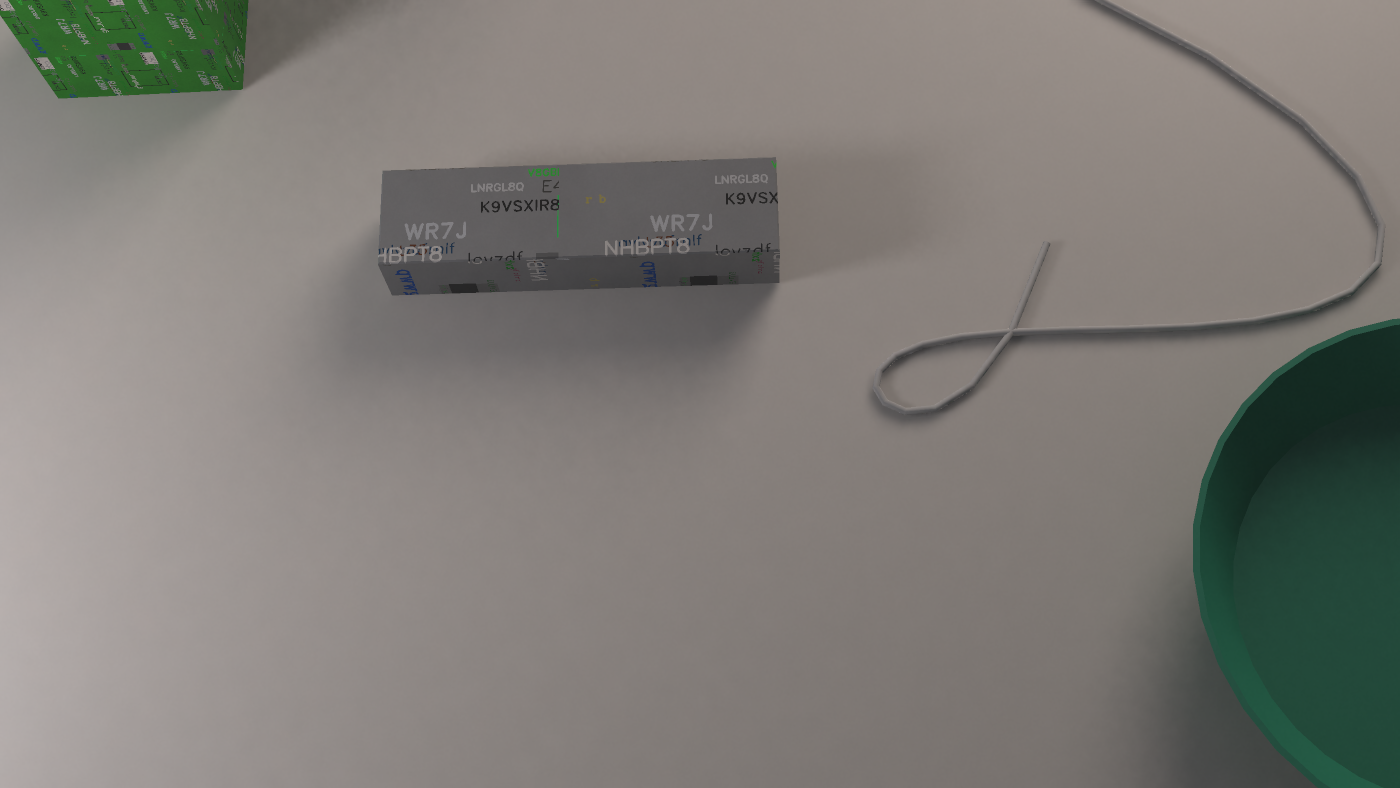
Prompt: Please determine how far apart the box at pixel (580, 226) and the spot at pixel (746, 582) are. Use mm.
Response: 185

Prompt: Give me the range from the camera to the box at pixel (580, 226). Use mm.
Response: 870

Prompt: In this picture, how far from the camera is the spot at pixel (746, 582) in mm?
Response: 842

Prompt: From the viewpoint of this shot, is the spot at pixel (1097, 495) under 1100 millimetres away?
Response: Yep

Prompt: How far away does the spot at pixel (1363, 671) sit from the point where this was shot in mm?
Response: 814

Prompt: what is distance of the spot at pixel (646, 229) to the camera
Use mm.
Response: 869

